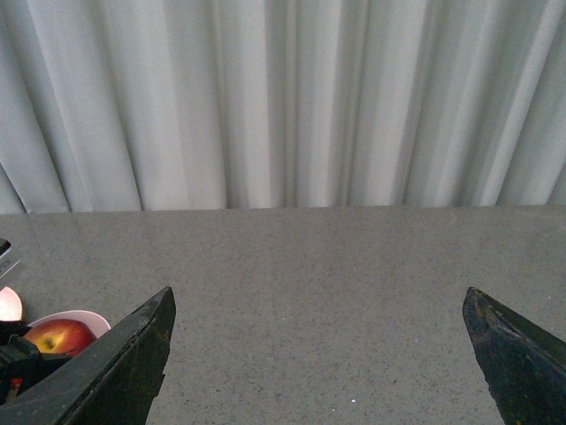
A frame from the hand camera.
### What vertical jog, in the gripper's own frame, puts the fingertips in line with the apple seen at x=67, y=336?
It's 20.3 cm down.

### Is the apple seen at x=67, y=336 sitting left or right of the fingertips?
For the apple seen at x=67, y=336, it's left.

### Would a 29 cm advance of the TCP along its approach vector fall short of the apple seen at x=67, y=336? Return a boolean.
False

